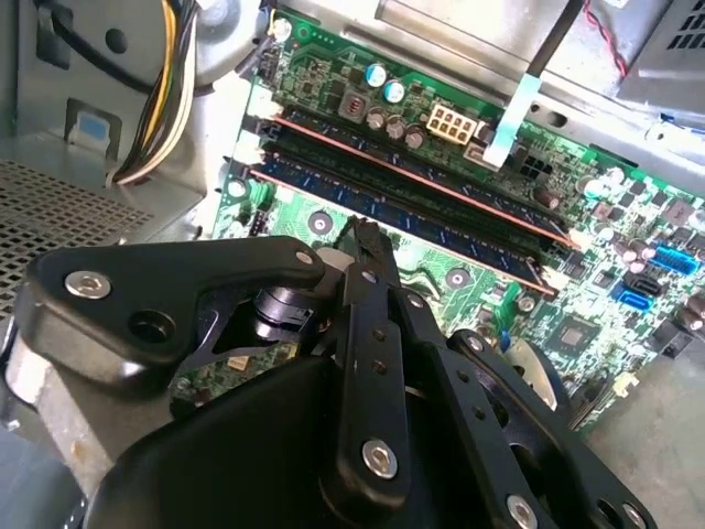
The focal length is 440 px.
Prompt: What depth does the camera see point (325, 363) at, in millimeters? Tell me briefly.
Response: 87 mm, roughly.

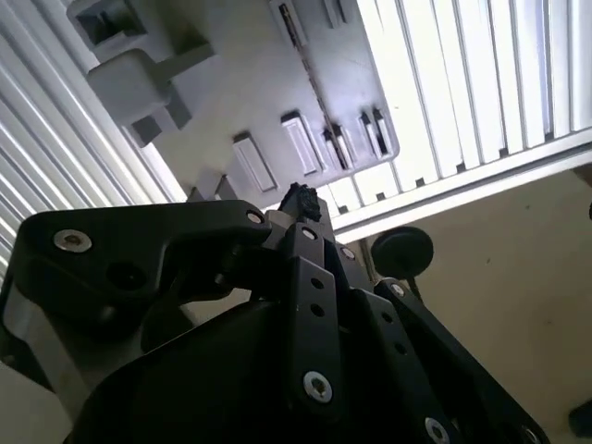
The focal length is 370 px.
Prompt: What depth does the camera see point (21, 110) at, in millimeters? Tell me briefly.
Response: 324 mm, roughly.

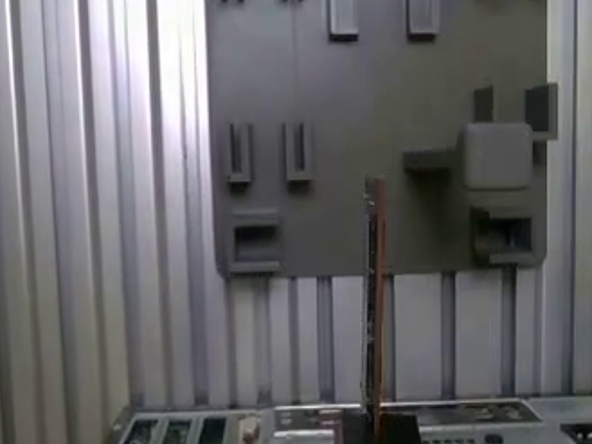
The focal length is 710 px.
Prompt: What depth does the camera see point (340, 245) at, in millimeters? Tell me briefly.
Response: 436 mm, roughly.

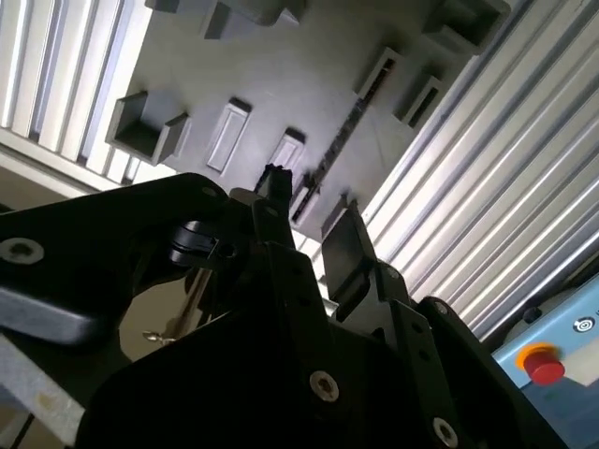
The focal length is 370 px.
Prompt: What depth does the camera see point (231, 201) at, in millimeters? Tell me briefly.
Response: 110 mm, roughly.

